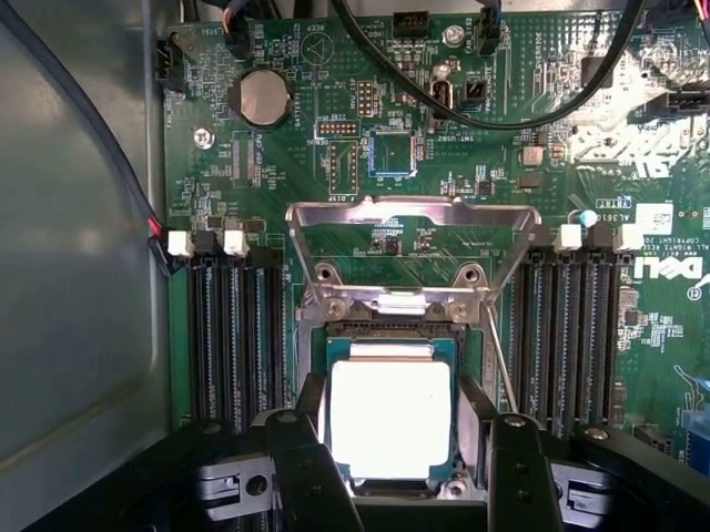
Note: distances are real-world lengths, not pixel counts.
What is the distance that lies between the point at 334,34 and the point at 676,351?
0.582 feet

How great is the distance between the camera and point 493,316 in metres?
0.165

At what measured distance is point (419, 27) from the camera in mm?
158

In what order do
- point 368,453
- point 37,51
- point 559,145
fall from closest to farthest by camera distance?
point 37,51, point 368,453, point 559,145

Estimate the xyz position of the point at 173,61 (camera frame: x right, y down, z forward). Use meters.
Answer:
(-0.067, -0.078, 0.161)

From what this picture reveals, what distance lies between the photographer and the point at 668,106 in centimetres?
14.9

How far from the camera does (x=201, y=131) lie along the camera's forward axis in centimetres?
17.0

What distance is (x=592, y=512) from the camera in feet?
0.306

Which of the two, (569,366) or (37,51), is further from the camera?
(569,366)

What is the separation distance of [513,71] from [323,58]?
2.80 inches

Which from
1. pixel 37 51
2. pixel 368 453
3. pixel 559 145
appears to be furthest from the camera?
pixel 559 145

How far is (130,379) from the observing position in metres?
0.156

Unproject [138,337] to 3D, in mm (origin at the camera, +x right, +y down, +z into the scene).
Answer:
(-80, 25, 160)

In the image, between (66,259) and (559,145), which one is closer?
(66,259)

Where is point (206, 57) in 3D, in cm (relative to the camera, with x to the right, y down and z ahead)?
(-5.7, -8.3, 16.8)

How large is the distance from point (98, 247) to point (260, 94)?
0.259 feet

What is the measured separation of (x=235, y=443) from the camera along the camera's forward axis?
102 mm

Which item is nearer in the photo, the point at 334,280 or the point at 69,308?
the point at 69,308

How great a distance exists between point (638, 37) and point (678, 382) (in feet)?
0.426

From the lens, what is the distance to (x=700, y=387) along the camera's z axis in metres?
0.165

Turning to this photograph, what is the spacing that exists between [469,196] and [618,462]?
10.2 cm

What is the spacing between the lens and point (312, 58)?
0.166m

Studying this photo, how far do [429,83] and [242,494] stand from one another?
147 millimetres
